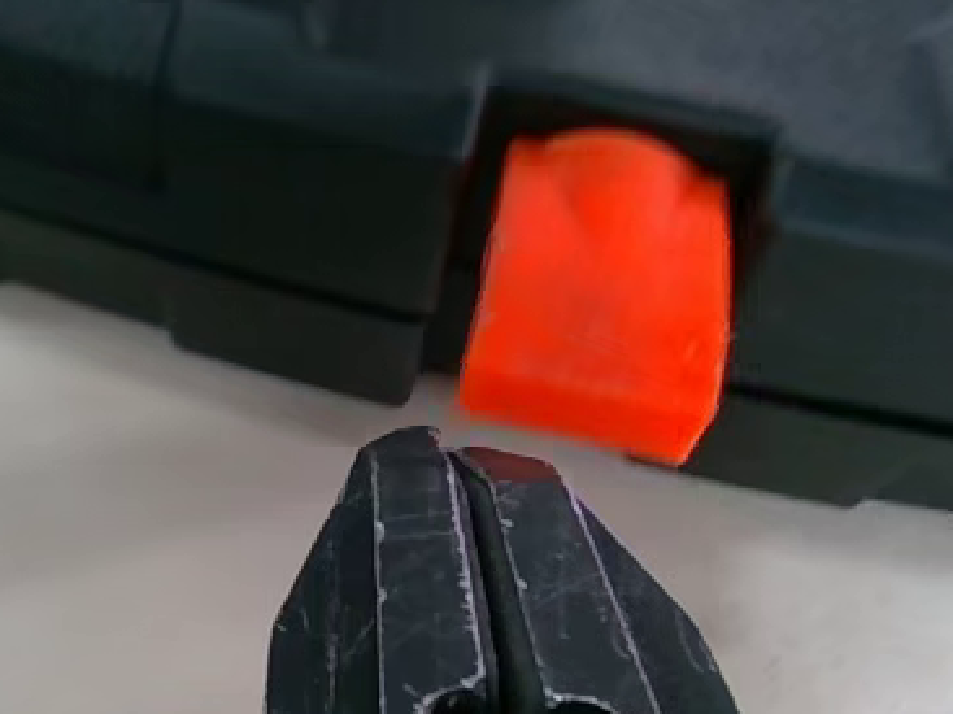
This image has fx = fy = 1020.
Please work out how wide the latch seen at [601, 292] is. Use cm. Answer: 2.8 centimeters
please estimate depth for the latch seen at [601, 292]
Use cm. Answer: 11.3 centimeters
